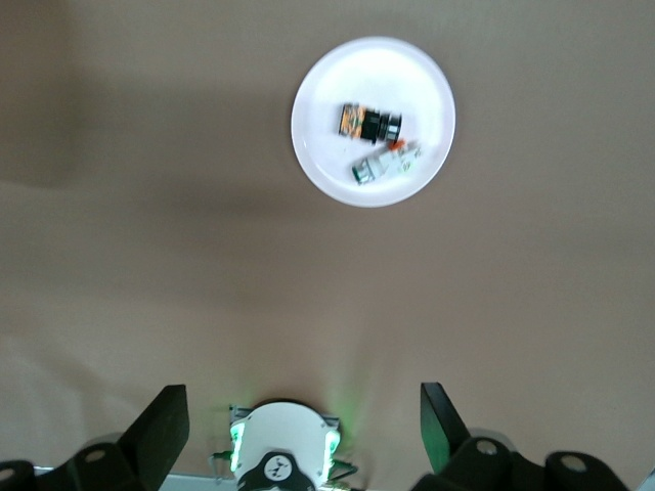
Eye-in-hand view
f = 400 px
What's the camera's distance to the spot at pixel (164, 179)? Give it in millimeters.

around 496 millimeters

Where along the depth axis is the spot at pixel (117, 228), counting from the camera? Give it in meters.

around 0.529 meters

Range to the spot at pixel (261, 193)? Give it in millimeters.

around 501 millimeters

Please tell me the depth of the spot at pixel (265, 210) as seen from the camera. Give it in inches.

around 20.1 inches

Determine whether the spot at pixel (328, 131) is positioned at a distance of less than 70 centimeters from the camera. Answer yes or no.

yes

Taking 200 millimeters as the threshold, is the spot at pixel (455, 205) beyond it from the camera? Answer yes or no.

yes

